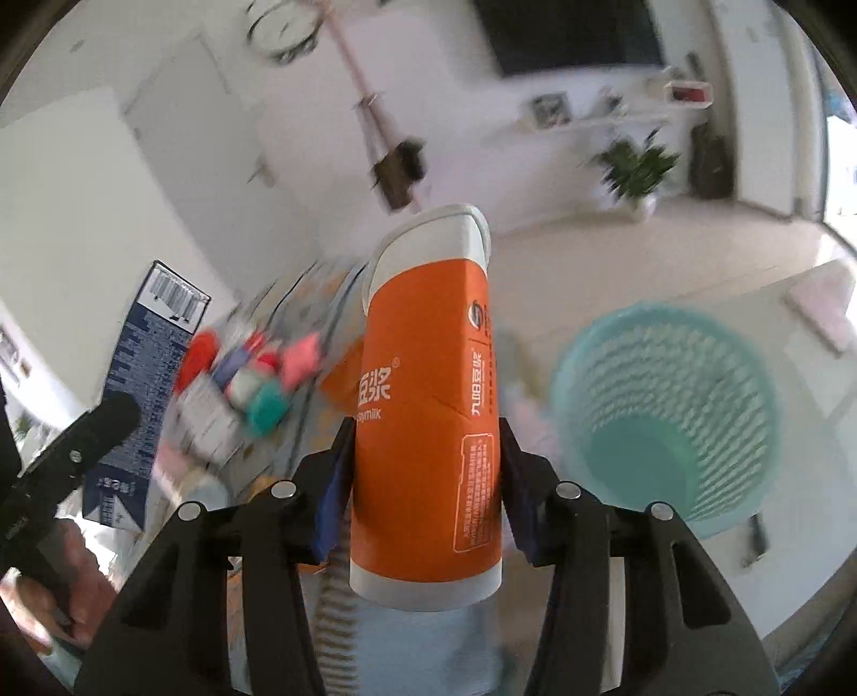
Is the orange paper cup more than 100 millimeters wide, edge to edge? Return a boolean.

False

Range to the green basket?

393 millimeters.

